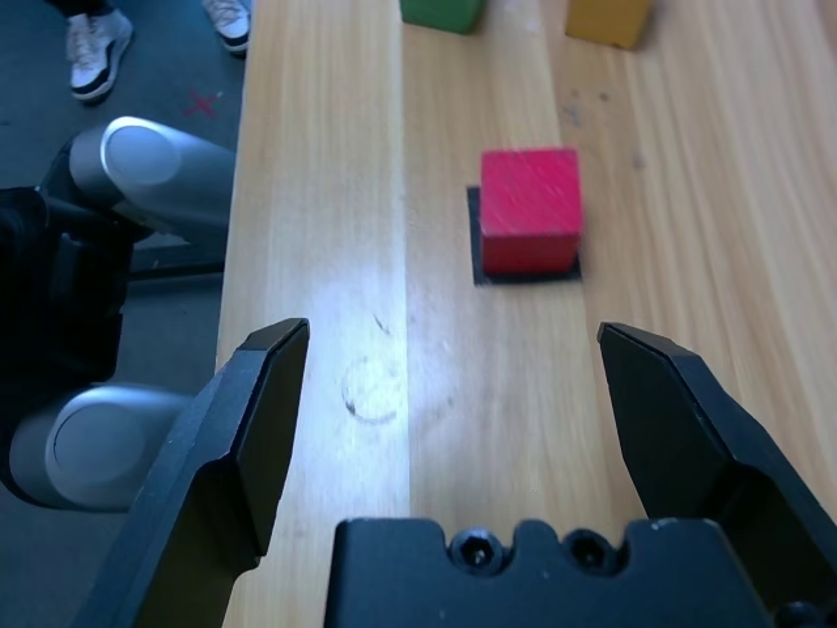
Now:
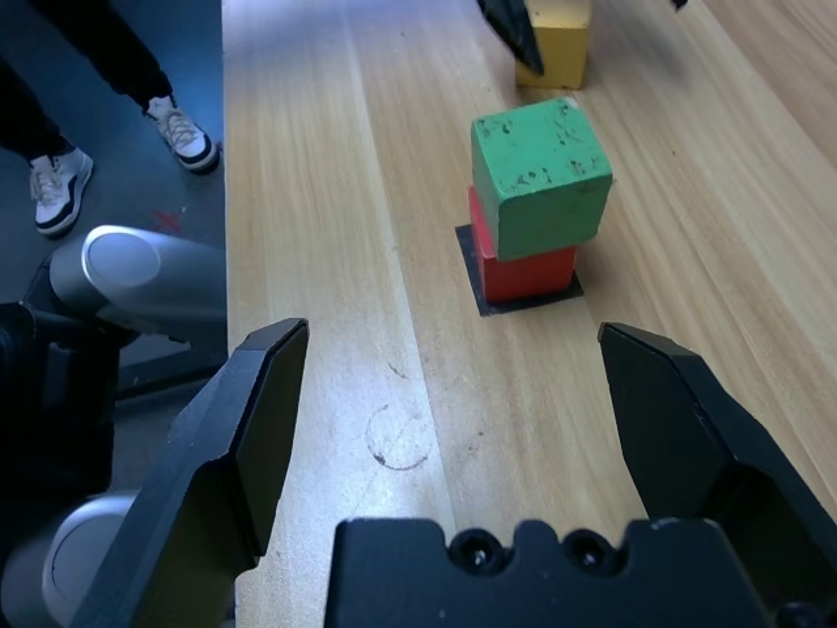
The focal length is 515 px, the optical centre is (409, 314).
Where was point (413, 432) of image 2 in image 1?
[387, 388]
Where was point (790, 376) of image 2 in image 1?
[766, 399]
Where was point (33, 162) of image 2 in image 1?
[70, 20]
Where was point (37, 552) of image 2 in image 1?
[40, 429]
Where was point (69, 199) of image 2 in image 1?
[106, 65]
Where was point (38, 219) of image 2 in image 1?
[73, 82]
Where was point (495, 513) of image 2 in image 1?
[449, 477]
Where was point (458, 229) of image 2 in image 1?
[469, 189]
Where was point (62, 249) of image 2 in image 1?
[83, 135]
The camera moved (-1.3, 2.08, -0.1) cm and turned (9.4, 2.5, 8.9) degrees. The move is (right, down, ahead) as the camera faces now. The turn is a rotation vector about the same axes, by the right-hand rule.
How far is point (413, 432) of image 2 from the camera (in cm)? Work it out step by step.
Same point in image 1: (387, 388)
Lens distortion: small
With the camera's turn undone = (387, 388) rotated by (-9.4, -2.5, -8.9) degrees = (382, 482)
Parallax in y = 482 - 432 = 50 px
Pixels from centre = 482 - 314 = 168 px
Depth = (focal length * move down - pixels from centre * move ahead) / parallax = (515 * 2.08 - 168 * (-0.1)) / 50 = (1071.2 - (-16.8)) / 50 = 1088 / 50 = 21.8 cm
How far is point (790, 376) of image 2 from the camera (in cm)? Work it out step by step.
Same point in image 1: (766, 399)
Lens distortion: small
With the camera's turn undone = (766, 399) rotated by (-9.4, -2.5, -8.9) degrees = (760, 429)
Parallax in y = 429 - 376 = 53 px
Pixels from centre = 429 - 314 = 115 px
Depth = (focal length * move down - pixels from centre * move ahead) / parallax = (515 * 2.08 - 115 * (-0.1)) / 53 = (1071.2 - (-11.5)) / 53 = 1082.7 / 53 = 20.4 cm
